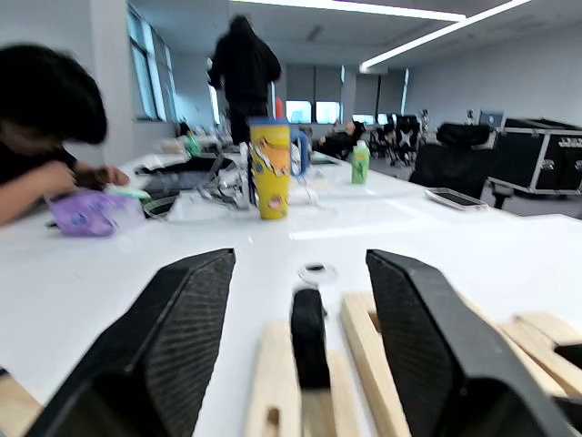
Is the yellow cup narrow enough for a 2 inches grip? (Y/N) -> N
Which side of the green bottle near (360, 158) is the yellow cup on in the image, left or right? -> left
What is the depth of the green bottle relative to the yellow cup, as seen from the camera: farther or closer? -> farther
